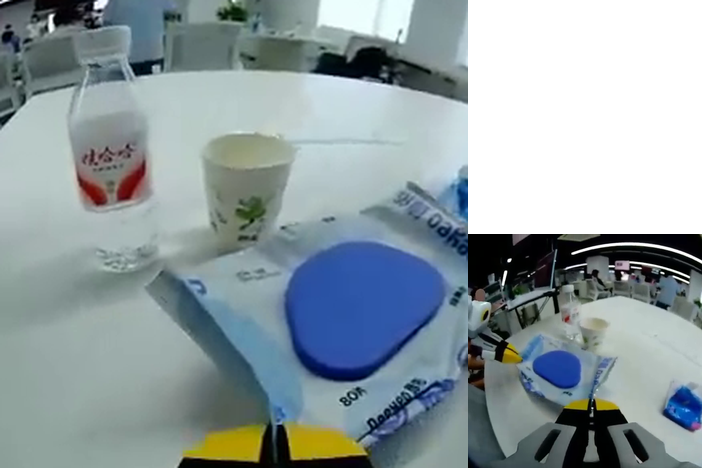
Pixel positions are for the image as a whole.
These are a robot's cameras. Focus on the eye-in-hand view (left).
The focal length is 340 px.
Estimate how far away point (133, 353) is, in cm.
20.2
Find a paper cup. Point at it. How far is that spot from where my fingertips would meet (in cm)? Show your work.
Where the fingertips would meet: at (257, 412), depth ≈ 12.4 cm
Paper cup: at (249, 190), depth ≈ 23.2 cm
Forward = object depth − fingertip depth = 23.2 − 12.4 = 10.8 cm
Right of the fingertips ≈ -0.8 cm
Down from the fingertips ≈ -11.5 cm
Total distance = √(forward² + right² + down²) = √(10.8² + (-0.8)² + (-11.5)²) = 15.8 cm
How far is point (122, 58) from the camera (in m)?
0.160
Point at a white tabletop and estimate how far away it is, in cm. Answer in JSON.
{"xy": [23, 367], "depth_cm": 17.9}
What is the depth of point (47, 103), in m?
0.621
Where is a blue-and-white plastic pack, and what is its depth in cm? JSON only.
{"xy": [335, 319], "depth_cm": 16.6}
